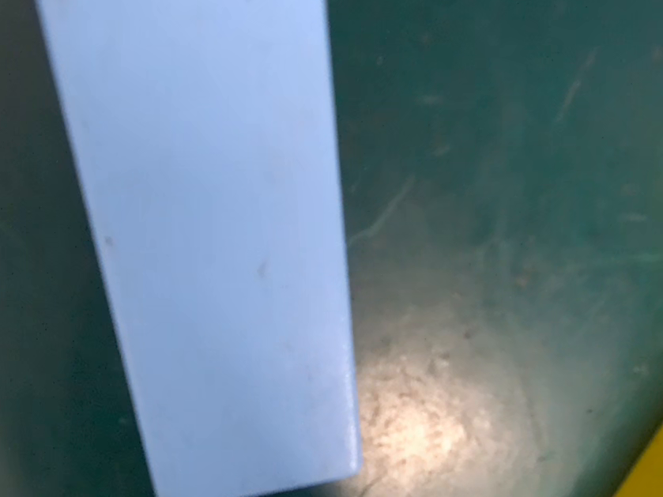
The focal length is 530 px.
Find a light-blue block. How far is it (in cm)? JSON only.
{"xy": [184, 29], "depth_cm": 5.3}
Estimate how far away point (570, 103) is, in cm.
7.3
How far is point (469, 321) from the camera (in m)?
0.083
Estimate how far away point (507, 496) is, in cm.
9.5
